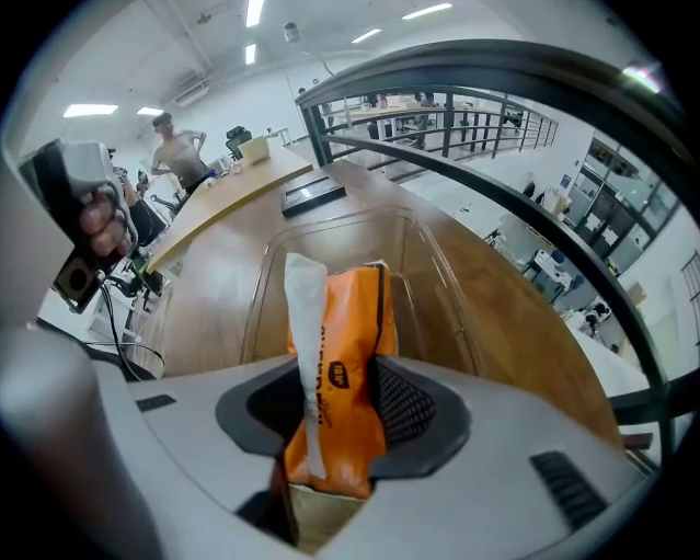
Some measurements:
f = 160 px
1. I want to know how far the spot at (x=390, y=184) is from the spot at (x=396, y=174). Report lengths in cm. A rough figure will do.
Around 145 cm
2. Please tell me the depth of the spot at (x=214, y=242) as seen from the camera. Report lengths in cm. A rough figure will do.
Around 39 cm
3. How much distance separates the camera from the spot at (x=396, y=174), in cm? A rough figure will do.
Around 148 cm
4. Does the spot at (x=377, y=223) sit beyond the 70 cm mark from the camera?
No
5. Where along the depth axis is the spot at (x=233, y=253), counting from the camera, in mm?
Around 336 mm
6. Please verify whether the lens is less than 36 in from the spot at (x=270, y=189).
Yes
